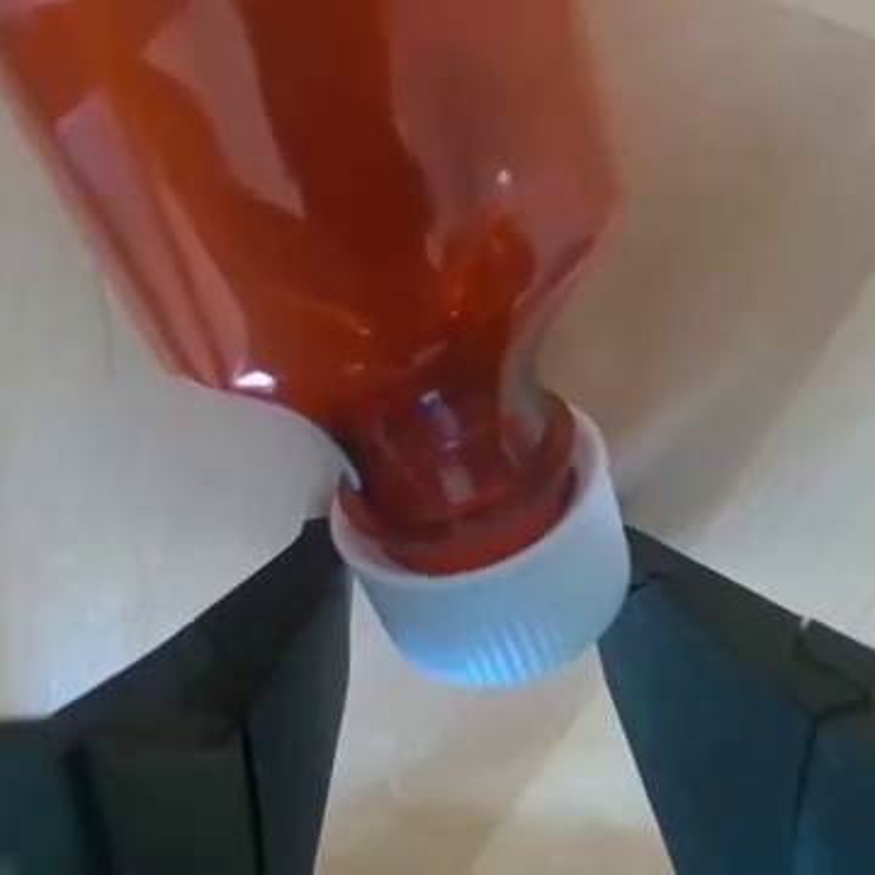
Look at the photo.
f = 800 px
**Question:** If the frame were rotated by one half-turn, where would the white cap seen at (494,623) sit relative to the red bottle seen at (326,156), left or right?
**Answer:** left

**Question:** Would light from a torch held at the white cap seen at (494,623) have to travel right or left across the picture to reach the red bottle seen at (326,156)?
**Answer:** left

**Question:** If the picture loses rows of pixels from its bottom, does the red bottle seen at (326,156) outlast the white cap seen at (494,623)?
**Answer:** yes

